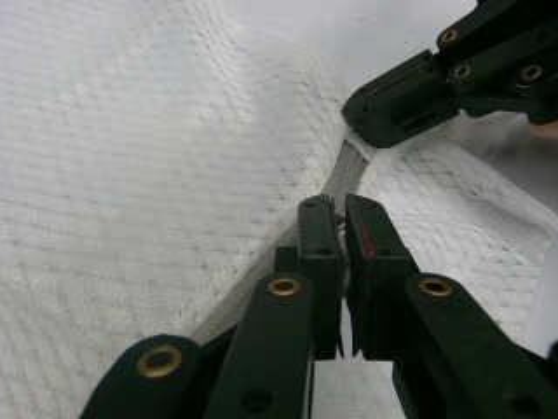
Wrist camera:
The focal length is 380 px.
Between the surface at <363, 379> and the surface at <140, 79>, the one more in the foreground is the surface at <363, 379>.
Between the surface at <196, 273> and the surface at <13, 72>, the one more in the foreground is the surface at <196, 273>.
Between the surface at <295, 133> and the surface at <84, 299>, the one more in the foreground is the surface at <84, 299>.
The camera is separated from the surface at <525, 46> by 0.116 metres.
